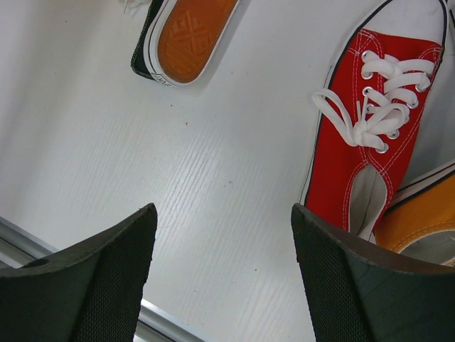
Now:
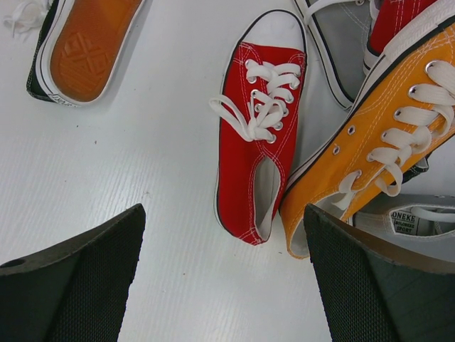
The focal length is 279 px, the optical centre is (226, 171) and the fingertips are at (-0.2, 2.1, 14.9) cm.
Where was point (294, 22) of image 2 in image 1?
[437, 6]
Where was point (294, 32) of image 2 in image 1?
[434, 19]
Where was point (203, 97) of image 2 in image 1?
[304, 89]
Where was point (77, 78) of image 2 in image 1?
[180, 59]
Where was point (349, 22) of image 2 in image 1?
out of view
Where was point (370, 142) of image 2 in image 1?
out of view
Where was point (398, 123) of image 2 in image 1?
out of view
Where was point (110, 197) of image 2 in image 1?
[194, 180]
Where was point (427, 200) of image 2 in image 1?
out of view
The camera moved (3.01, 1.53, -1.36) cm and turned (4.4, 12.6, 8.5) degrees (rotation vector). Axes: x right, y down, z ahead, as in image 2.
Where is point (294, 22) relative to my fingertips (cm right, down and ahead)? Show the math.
In image 1: (437, 6)
Lens distortion: small
Corrected for the turn = (437, 6) rotated by (-4.4, -12.6, -8.5) degrees = (327, 30)
Shift in x = 327 - 294 = 33 px
Pixels from centre = 327 - 226 = 101 px
Depth = (focal length * move right - pixels from centre * move ahead) / shift = (279 * 3.01 - 101 * (-1.36)) / 33 = (839.79 - (-137.36)) / 33 = 977.15 / 33 = 29.6 cm
Right of the camera: about 7.4 cm
Down from the camera: about -16.0 cm
From the fingertips = (right, down, depth) - fingertips = (7.4, -16.0, 29.6) - (-0.2, 2.1, 14.9) = (7.6, -18.1, 14.7) cm
Between the fingers? no
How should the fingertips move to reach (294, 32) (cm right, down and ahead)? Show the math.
In image 1: (434, 19)
Lens distortion: small
Corrected for the turn = (434, 19) rotated by (-4.4, -12.6, -8.5) degrees = (327, 40)
Shift in x = 327 - 294 = 33 px
Pixels from centre = 327 - 226 = 101 px
Depth = (focal length * move right - pixels from centre * move ahead) / shift = (279 * 3.01 - 101 * (-1.36)) / 33 = (839.79 - (-137.36)) / 33 = 977.15 / 33 = 29.6 cm
Right of the camera: about 7.4 cm
Down from the camera: about -14.9 cm
From the fingertips = (right, down, depth) - fingertips = (7.4, -14.9, 29.6) - (-0.2, 2.1, 14.9) = (7.6, -17.0, 14.7) cm
Between the fingers? no
